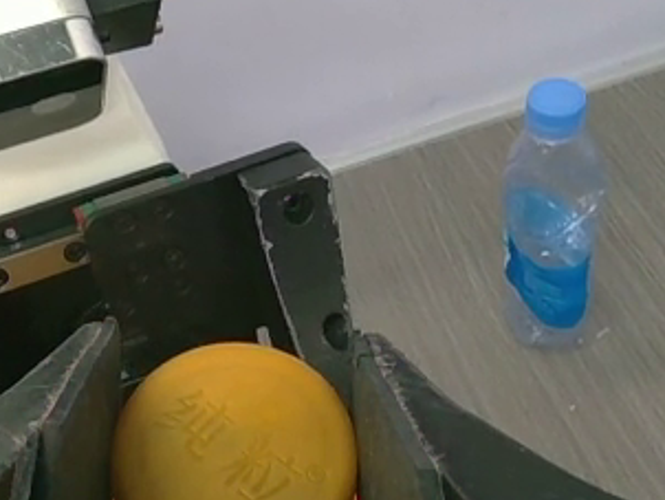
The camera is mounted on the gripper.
Prompt: Which of the point at 329,435 or the point at 439,355 is the shorter distance from the camera?
Response: point at 329,435

Prompt: which one closer to camera, the point at 393,56 or the point at 194,412?
Response: point at 194,412

Prompt: Camera-wise, the point at 518,269 or the point at 95,450, which is closer?
Response: point at 95,450

Prompt: What's the distance between the point at 439,355 and the point at 329,435? In cm, please. Number only.
Response: 53.0

Prompt: How far is the point at 194,412 to the point at 393,56? In cm, please. Number only.
Response: 71.3

Prompt: How far from the camera would you say the point at 470,298 is? In cm, please. Number only.
Response: 68.2

Prompt: How far would I have to move to get from the point at 518,269 to the point at 470,298 in a straight line? In cm, please. Number only.
Response: 8.9

